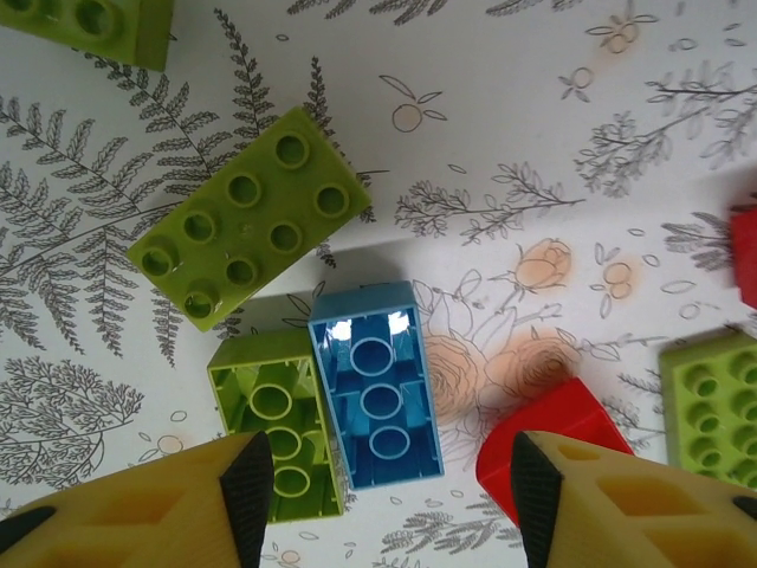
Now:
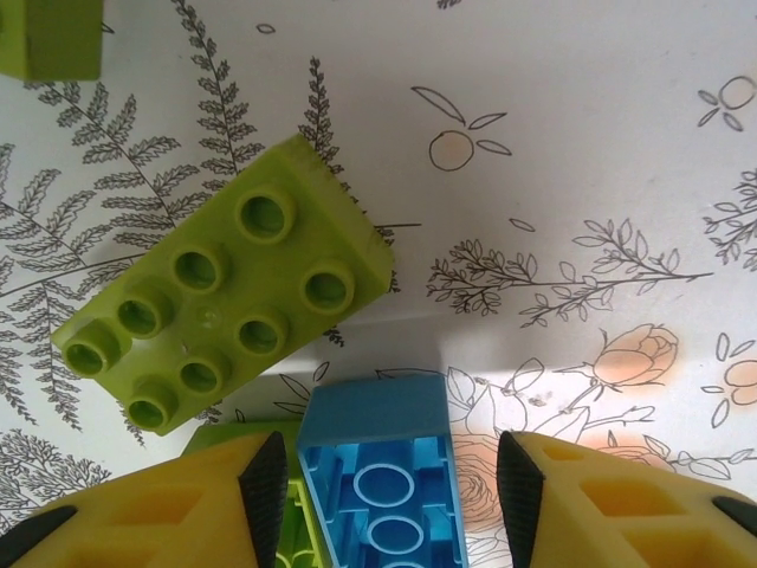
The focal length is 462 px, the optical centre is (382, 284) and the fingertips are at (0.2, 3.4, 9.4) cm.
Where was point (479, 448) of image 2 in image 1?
[439, 348]
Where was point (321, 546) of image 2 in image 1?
[326, 415]
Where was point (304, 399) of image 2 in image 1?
[306, 314]
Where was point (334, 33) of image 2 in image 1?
[328, 40]
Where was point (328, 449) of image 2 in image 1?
[330, 327]
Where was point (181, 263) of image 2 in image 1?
[231, 186]
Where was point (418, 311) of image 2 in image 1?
[389, 236]
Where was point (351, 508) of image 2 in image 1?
[346, 391]
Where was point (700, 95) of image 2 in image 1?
[560, 79]
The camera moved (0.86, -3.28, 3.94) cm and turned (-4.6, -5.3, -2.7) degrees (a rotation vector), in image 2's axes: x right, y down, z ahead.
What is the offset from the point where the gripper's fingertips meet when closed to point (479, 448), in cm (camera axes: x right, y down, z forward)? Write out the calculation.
Match in image 1: (439, 348)
Lens distortion: small
With the camera's turn undone = (439, 348) rotated by (4.6, 5.3, 2.7) degrees = (480, 315)
Parallax in y = 315 - 448 = -133 px
Pixels from centre = 315 - 284 = 31 px
Depth = (focal length * move down - pixels from centre * move ahead) / parallax = (462 * (-3.28) - 31 * 3.94) / (-133) = (-1515.36 - 122.14) / (-133) = -1637.5 / (-133) = 12.3 cm
Right of the camera = (x - centre x) * depth / focal length = (479 - 382) * 12.3 / 462 = 2.6 cm
Down from the camera = (y - centre y) * depth / focal length = (448 - 284) * 12.3 / 462 = 4.4 cm
From the fingertips = (right, down, depth) - fingertips = (2.6, 4.4, 12.3) - (0.2, 3.4, 9.4) = (2.4, 1.0, 2.9) cm
Between the fingers? no
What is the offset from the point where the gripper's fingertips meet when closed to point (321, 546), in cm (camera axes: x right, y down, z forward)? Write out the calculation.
Match in image 1: (326, 415)
Lens distortion: small
With the camera's turn undone = (326, 415) rotated by (4.6, 5.3, 2.7) degrees = (365, 373)
Parallax in y = 373 - 546 = -173 px
Pixels from centre = 373 - 284 = 89 px
Depth = (focal length * move down - pixels from centre * move ahead) / parallax = (462 * (-3.28) - 89 * 3.94) / (-173) = (-1515.36 - 350.66) / (-173) = -1866.02 / (-173) = 10.8 cm
Right of the camera = (x - centre x) * depth / focal length = (321 - 382) * 10.8 / 462 = -1.4 cm
Down from the camera = (y - centre y) * depth / focal length = (546 - 284) * 10.8 / 462 = 6.1 cm
From the fingertips = (right, down, depth) - fingertips = (-1.4, 6.1, 10.8) - (0.2, 3.4, 9.4) = (-1.6, 2.7, 1.4) cm
Between the fingers? no
